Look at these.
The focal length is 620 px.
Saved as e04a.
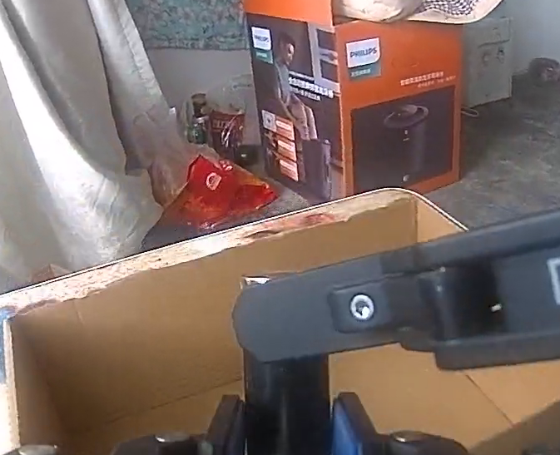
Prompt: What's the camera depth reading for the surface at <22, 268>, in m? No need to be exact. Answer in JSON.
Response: {"value_m": 1.4}

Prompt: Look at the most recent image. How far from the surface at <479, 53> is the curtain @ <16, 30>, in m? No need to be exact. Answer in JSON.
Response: {"value_m": 1.8}

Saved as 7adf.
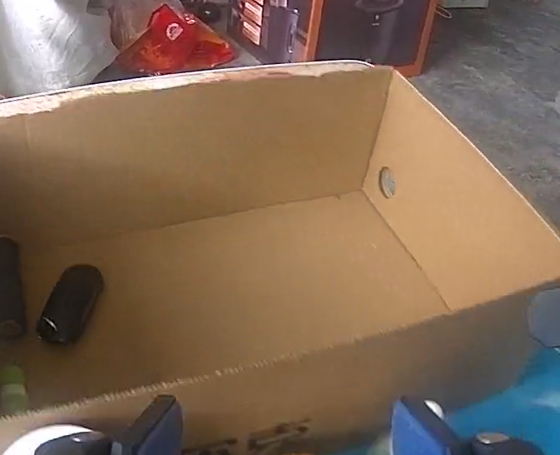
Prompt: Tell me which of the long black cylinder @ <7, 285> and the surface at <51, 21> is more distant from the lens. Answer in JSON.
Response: {"value": "surface at <51, 21>"}

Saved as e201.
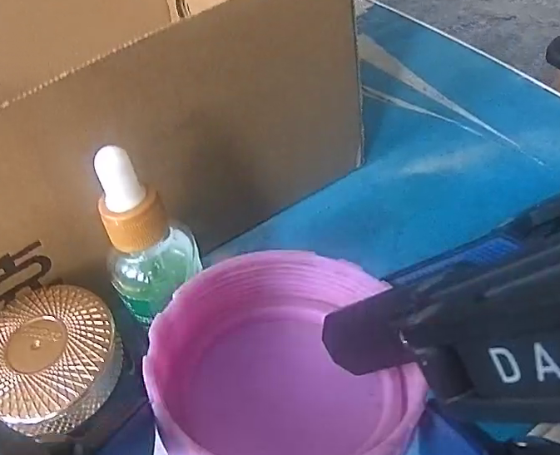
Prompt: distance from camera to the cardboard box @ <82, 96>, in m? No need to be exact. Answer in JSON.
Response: {"value_m": 0.2}

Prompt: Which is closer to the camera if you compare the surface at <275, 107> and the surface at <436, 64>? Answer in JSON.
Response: {"value": "surface at <275, 107>"}

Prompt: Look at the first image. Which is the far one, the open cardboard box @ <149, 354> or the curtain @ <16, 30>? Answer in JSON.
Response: {"value": "curtain"}

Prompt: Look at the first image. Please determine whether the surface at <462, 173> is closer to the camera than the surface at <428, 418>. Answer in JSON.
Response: {"value": false}

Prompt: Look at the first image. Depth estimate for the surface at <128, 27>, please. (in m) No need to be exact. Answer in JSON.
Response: {"value_m": 1.4}

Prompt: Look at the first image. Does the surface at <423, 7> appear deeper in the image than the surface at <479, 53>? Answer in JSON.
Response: {"value": false}

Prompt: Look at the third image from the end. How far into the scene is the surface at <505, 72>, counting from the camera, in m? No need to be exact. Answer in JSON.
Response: {"value_m": 2.4}

